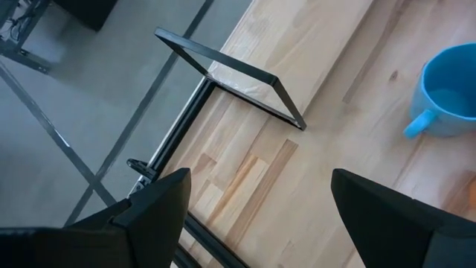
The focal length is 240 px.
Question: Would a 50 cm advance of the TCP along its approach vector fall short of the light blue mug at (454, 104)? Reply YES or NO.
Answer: NO

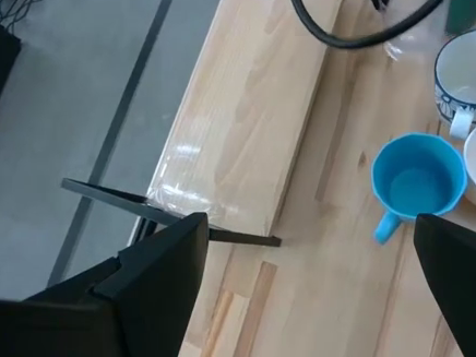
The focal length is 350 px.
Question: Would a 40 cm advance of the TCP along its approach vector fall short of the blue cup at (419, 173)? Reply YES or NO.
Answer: NO

